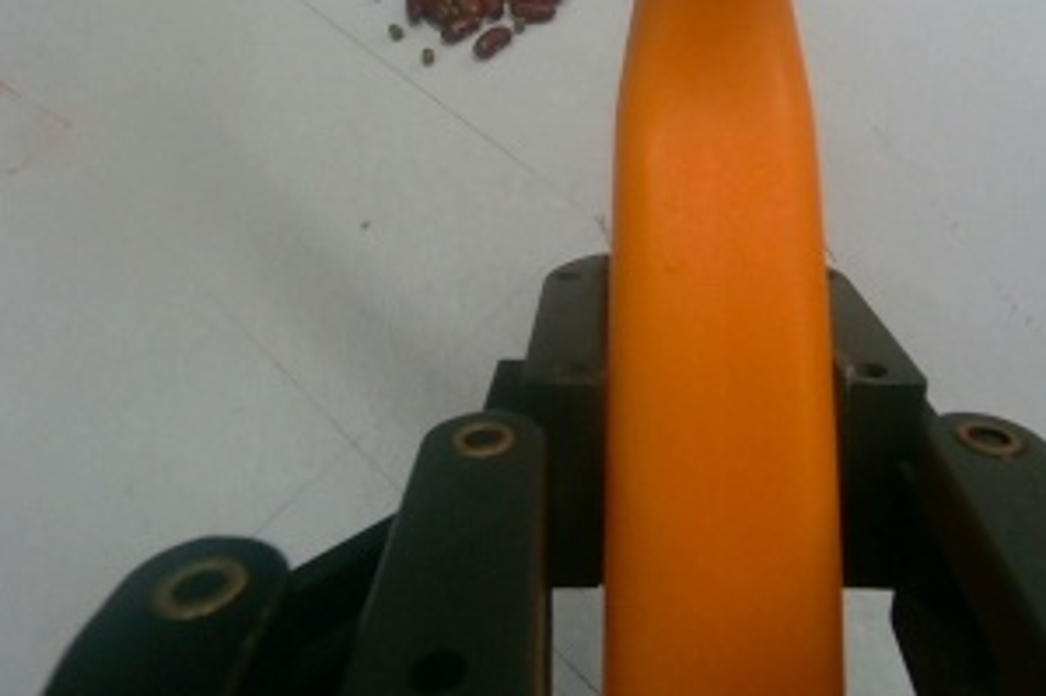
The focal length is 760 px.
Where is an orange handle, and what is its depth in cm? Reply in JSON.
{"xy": [722, 477], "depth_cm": 7.1}
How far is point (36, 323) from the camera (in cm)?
21.0
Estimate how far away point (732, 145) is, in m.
0.081
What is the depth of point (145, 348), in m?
0.207
